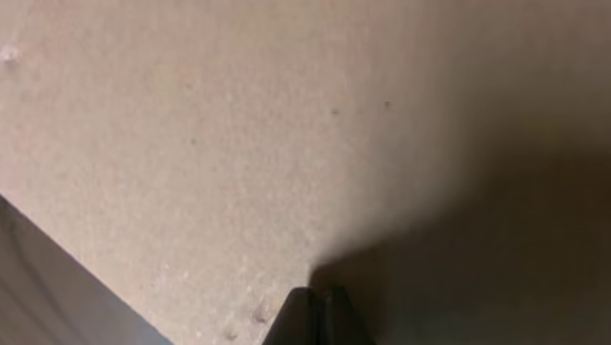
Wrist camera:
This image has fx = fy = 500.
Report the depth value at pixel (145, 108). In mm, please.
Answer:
Maybe 97 mm.
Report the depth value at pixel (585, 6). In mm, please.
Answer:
Maybe 70 mm.
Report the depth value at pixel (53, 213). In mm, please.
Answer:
Maybe 109 mm.
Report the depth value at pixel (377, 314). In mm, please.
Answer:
Maybe 88 mm.
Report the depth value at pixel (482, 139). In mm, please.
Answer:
Maybe 77 mm.
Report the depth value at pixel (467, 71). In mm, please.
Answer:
Maybe 76 mm.
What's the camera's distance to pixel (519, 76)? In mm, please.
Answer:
74 mm from the camera.
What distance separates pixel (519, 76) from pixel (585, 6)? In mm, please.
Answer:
Approximately 13 mm.
